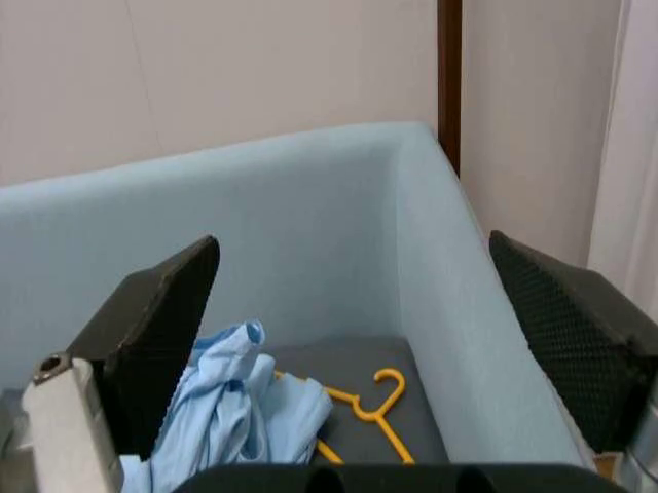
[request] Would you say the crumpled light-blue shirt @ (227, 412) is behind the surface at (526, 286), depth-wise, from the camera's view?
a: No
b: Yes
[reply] b
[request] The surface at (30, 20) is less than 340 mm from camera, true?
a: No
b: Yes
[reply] a
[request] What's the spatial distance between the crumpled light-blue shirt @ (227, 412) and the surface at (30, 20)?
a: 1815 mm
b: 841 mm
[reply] b
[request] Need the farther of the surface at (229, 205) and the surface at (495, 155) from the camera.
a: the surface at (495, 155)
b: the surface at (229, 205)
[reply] a
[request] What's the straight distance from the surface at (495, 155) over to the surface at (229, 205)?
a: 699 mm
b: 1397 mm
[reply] a
